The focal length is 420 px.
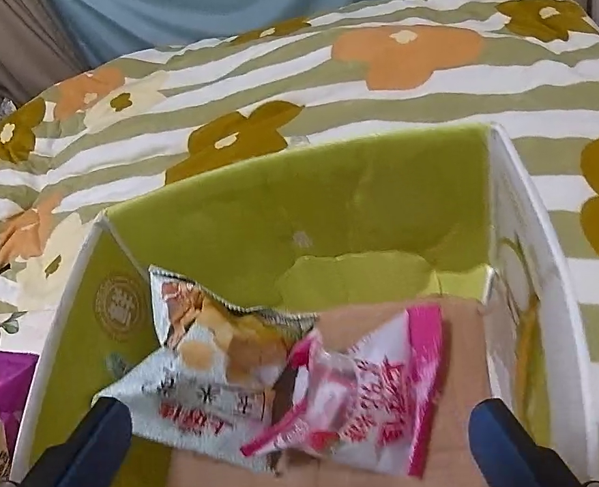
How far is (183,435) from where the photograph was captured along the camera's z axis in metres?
0.218

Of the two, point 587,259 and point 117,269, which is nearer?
point 117,269

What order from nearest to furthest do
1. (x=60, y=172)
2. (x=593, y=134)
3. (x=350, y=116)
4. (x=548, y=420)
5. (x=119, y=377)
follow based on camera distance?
1. (x=548, y=420)
2. (x=119, y=377)
3. (x=593, y=134)
4. (x=350, y=116)
5. (x=60, y=172)

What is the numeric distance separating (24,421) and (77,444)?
0.145m

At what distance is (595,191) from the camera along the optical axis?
0.465m

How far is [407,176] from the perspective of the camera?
21.7 cm

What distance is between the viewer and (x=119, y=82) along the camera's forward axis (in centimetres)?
112.6

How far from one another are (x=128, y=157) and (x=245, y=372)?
80.8 cm

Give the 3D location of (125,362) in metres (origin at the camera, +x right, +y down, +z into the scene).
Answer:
(-0.112, 0.074, 0.244)

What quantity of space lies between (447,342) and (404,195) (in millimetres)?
94

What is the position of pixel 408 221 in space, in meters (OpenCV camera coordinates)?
(0.064, -0.014, 0.239)

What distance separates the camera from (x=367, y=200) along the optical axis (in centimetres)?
23.3

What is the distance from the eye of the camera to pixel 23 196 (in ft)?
3.326

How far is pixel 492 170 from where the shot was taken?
19.2 centimetres

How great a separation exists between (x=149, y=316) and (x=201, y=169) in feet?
1.703

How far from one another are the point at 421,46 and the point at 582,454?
788 millimetres

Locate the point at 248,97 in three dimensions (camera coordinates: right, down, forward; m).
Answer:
(-0.105, -0.306, 0.831)

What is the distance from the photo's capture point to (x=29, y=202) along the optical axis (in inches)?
39.94

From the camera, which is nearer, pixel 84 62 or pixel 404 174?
pixel 404 174

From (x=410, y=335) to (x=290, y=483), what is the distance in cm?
11.8

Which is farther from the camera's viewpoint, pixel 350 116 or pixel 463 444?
pixel 350 116

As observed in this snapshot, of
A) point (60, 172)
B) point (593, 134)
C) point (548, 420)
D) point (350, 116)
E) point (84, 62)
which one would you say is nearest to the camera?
point (548, 420)

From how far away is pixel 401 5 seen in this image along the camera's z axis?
94.0 centimetres
